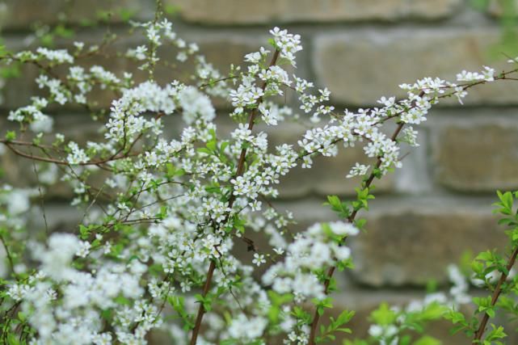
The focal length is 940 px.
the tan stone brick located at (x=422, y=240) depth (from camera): 1.22 m
